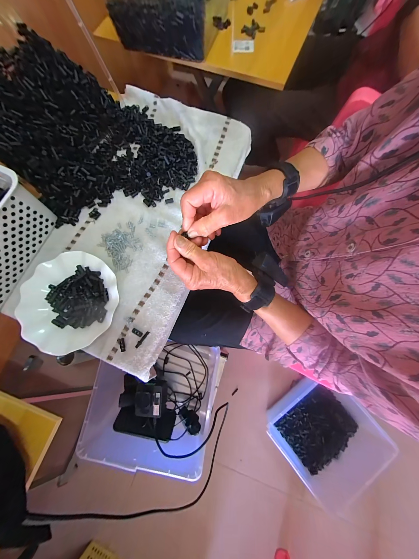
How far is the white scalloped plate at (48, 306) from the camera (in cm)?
37.0
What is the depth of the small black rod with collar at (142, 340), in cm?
36.2
